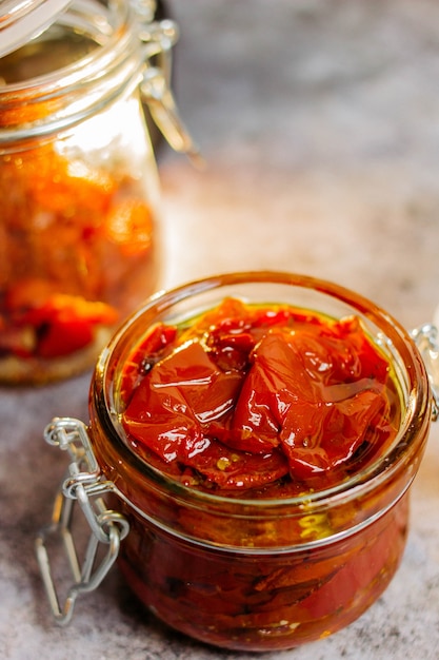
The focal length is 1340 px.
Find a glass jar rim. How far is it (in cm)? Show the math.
Pixel: (307, 499)
Edges: (93, 382), (431, 407)
Span in pixels = √((431 − 93)² + (407 − 382)²) = 339 px
Physical span ≈ 8.9 cm
Distance from the camera = focal length × physical span ÷ span in pixels = 1340 × 8.9 ÷ 339 = 35.2 cm
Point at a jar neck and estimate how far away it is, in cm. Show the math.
Pixel: (251, 510)
Edges: (93, 409), (427, 428)
Span in pixels = √((427 − 93)² + (428 − 409)²) = 335 px
Physical span ≈ 8.6 cm
Distance from the camera = focal length × physical span ÷ span in pixels = 1340 × 8.6 ÷ 335 = 34.4 cm
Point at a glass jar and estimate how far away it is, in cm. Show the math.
Pixel: (239, 535)
Edges: (40, 550), (422, 449)
Span in pixels = √((422 − 40)² + (550 − 449)²) = 395 px
Physical span ≈ 10.3 cm
Distance from the camera = focal length × physical span ÷ span in pixels = 1340 × 10.3 ÷ 395 = 34.9 cm
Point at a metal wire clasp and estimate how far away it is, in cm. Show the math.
Pixel: (93, 510)
Edges: (67, 622), (78, 420)
Span in pixels = √((78 − 67)² + (622 − 420)²) = 202 px
Physical span ≈ 5.5 cm
Distance from the camera = focal length × physical span ÷ span in pixels = 1340 × 5.5 ÷ 202 = 36.5 cm
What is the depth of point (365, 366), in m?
0.365
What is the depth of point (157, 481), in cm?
33.3
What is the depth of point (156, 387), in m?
0.351
